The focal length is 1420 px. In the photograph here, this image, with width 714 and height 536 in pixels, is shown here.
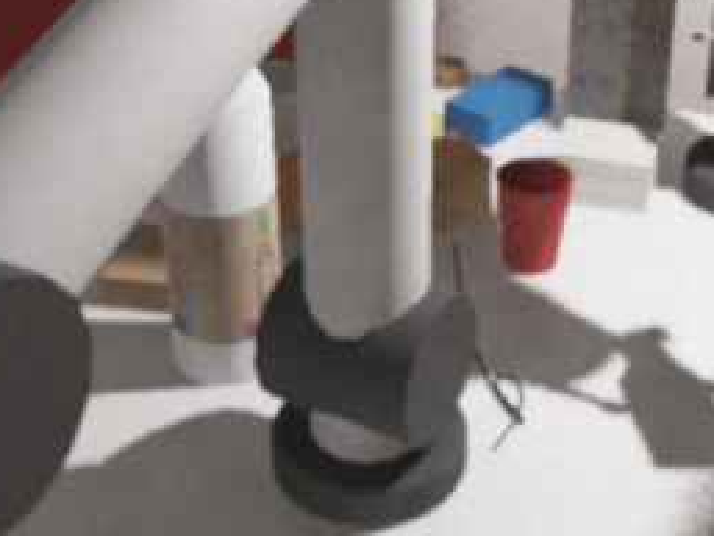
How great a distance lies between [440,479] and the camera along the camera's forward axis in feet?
3.23

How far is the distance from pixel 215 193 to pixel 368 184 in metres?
0.19

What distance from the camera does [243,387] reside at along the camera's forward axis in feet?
3.68

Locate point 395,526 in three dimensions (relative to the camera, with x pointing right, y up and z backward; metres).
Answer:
(0.027, -0.178, -0.988)

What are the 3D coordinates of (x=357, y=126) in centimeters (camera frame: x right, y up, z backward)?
(0.0, 8.5, -85.1)

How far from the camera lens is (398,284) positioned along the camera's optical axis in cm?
91.8

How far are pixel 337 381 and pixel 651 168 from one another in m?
0.49

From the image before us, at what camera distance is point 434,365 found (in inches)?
37.28

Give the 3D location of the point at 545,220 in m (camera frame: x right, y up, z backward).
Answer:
(0.161, 0.040, -1.204)

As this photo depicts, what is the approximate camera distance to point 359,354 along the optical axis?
93.1 cm

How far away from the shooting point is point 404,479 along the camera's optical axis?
0.97 m

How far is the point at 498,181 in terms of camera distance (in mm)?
1206

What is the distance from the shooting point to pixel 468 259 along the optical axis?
4.155 ft

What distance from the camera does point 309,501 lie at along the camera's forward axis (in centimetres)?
98.9
